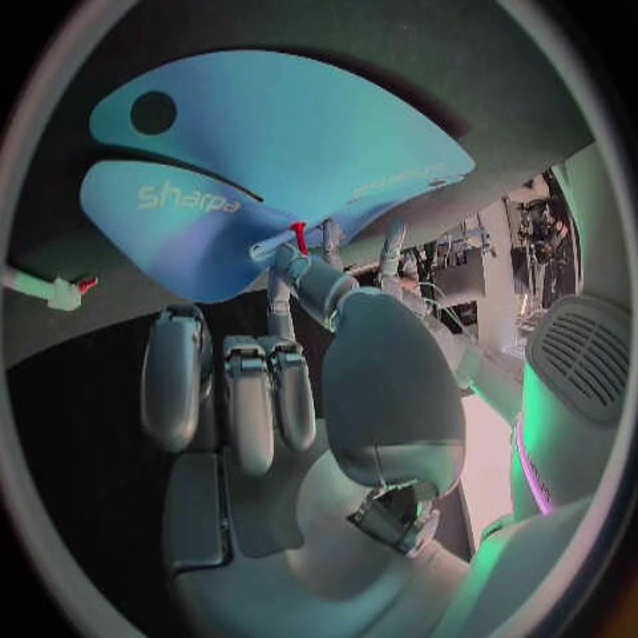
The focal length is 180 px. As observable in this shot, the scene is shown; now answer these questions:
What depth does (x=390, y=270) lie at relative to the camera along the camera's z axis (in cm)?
20.8

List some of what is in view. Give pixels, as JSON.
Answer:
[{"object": "pin", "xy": [299, 233]}]

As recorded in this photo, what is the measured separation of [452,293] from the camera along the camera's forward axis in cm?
120.5

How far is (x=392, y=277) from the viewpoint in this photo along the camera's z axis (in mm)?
213

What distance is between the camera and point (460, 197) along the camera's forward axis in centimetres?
17.8

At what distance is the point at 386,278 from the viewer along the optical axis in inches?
8.43

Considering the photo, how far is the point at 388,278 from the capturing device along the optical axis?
213 millimetres
